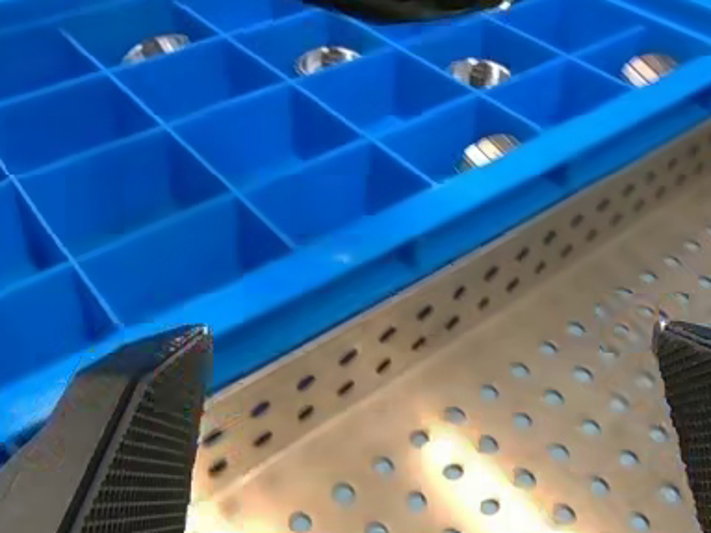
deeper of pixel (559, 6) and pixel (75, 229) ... pixel (559, 6)
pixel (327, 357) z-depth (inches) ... 8.2
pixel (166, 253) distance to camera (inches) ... 9.7
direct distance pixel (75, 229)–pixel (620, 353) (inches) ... 8.0
